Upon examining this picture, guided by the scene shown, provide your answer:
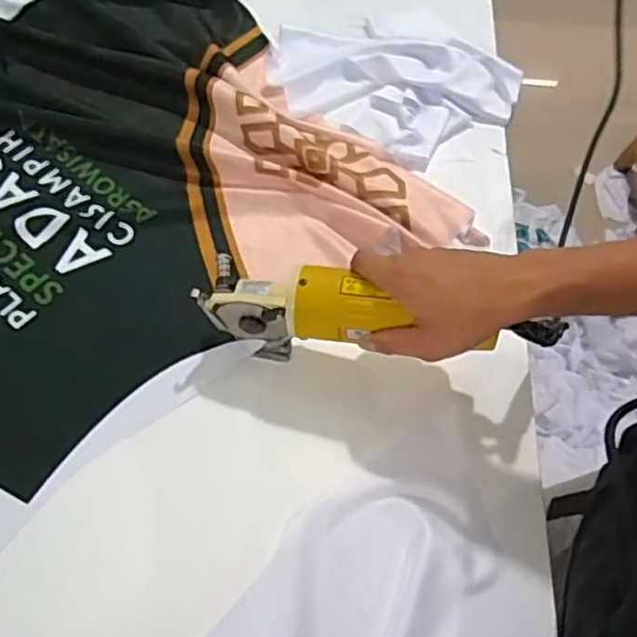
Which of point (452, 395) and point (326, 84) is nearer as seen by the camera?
point (452, 395)

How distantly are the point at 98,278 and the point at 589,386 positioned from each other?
1124 millimetres

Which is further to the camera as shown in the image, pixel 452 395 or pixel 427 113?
pixel 427 113

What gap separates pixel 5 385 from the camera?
606 millimetres

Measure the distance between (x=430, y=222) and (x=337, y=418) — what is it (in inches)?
8.82

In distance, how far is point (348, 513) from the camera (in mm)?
551

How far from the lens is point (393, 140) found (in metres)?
0.742

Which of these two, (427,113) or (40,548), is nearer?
(40,548)

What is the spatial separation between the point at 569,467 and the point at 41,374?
1.033 m

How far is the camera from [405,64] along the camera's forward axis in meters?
0.781

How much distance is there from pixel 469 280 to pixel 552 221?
138.6 cm

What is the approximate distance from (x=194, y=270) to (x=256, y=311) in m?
0.132

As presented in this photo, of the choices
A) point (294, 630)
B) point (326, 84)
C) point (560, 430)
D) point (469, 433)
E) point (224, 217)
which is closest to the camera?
point (294, 630)

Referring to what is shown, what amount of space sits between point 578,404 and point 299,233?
0.965m

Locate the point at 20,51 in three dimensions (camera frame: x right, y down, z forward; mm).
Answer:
(-331, -294, 796)

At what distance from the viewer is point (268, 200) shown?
69.9 centimetres

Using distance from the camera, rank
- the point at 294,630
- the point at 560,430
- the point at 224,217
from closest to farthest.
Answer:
1. the point at 294,630
2. the point at 224,217
3. the point at 560,430

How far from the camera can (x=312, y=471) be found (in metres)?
0.568

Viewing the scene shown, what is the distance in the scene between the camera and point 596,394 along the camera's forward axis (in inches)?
56.61

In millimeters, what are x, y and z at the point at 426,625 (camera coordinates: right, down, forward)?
(83, 236, 500)

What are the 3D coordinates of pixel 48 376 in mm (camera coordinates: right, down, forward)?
(-243, 54, 615)

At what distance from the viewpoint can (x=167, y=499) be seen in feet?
1.841

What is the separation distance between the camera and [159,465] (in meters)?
0.574
